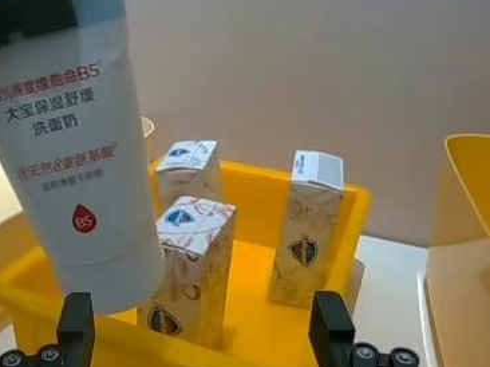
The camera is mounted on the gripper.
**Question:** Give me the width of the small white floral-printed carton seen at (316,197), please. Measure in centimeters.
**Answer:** about 3.3 cm

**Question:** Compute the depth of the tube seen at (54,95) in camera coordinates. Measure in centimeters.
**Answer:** about 18.3 cm

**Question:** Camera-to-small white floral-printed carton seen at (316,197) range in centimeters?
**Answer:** about 34.2 cm

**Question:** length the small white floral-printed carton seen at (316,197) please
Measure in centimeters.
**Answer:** about 11.0 cm

